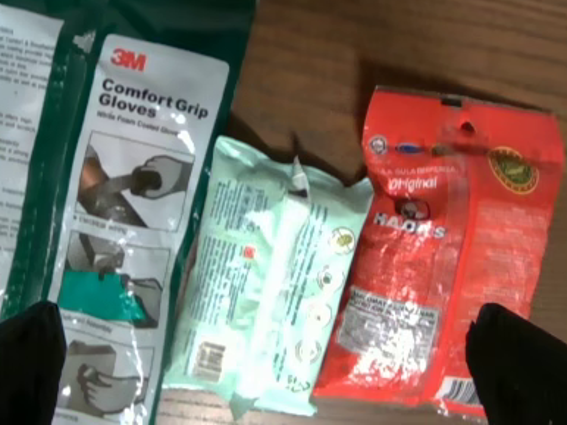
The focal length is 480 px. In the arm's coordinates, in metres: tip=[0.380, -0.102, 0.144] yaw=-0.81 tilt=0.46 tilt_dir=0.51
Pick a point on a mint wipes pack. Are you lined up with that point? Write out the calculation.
Mint wipes pack: pixel (284, 216)
Where the gripper would land: (227, 230)
Gap right in the image ≈ 0.025 m
Gap up in the image ≈ 0.006 m
Image right, in the arm's axes = (cos(yaw), sin(yaw)) = (cos(-0.81), sin(-0.81)) = (0.689, -0.724)
Image up, in the arm's axes = (-sin(yaw), cos(yaw)) = (0.724, 0.689)
Move = gap right × image right + gap up × image up = 0.025 × (0.689, -0.724) + 0.006 × (0.724, 0.689) = (0.022, -0.014) m
Goal = tip + move = (0.380, -0.102) + (0.022, -0.014) = (0.402, -0.116) m
Distance to move = √(0.022² + (-0.014)²) = 0.026 m
Lined up (within 0.02 m)? 0.026 ≥ 0.02, so no
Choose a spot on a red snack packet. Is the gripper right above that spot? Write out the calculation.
Red snack packet: pixel (463, 155)
Where the gripper would land: (227, 230)
Gap right in the image ≈ 0.114 m
Gap up in the image ≈ 0.035 m
Image right, in the arm's axes = (cos(yaw), sin(yaw)) = (cos(-0.81), sin(-0.81)) = (0.689, -0.724)
Image up, in the arm's axes = (-sin(yaw), cos(yaw)) = (0.724, 0.689)
Move = gap right × image right + gap up × image up = 0.114 × (0.689, -0.724) + 0.035 × (0.724, 0.689) = (0.104, -0.058) m
Goal = tip + move = (0.380, -0.102) + (0.104, -0.058) = (0.484, -0.160) m
Distance to move = √(0.104² + (-0.058)²) = 0.119 m
Lined up (within 0.02 m)? 0.119 ≥ 0.02, so no
